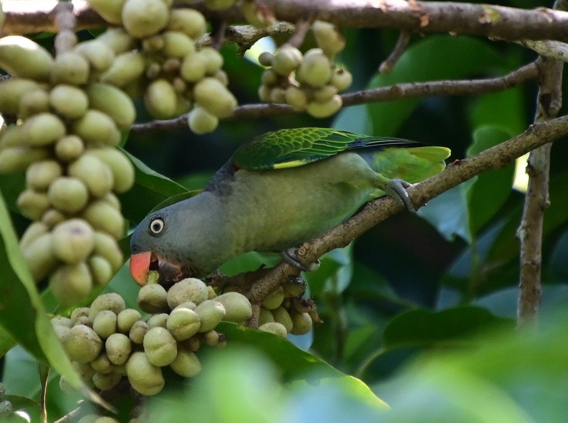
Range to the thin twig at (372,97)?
about 67.6 cm
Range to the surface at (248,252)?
about 71.5 cm
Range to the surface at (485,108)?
about 89.5 cm
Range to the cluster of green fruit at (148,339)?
about 49.0 cm
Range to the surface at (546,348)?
about 33.4 cm
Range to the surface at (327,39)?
about 43.5 cm
